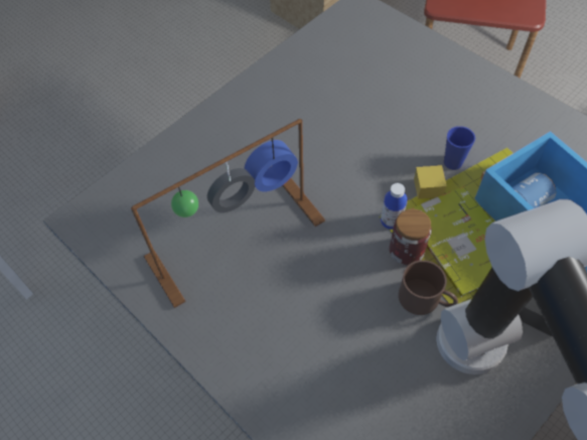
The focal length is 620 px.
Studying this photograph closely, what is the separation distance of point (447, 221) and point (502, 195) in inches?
5.44

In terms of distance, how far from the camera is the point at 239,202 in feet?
4.599

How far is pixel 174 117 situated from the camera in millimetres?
2760

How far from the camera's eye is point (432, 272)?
4.567 ft

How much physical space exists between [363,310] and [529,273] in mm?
539

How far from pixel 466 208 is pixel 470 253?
0.402 ft

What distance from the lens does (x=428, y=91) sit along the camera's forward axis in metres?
1.753

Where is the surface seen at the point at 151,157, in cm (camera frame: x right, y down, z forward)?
(-38.0, -16.7, 165.4)

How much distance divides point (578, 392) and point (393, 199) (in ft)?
2.086

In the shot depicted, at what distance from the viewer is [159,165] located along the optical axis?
1639 mm

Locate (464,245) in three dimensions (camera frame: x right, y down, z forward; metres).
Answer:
(0.398, 0.059, 1.470)

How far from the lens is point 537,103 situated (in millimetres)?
1718

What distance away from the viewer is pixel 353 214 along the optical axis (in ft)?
5.055

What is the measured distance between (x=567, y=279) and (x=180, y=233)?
0.910 m

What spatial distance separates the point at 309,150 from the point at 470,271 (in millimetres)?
517

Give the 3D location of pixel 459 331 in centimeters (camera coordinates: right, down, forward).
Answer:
(32.4, 21.8, 123.0)

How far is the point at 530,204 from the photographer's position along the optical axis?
146.5 cm

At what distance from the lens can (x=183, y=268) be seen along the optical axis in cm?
147.2
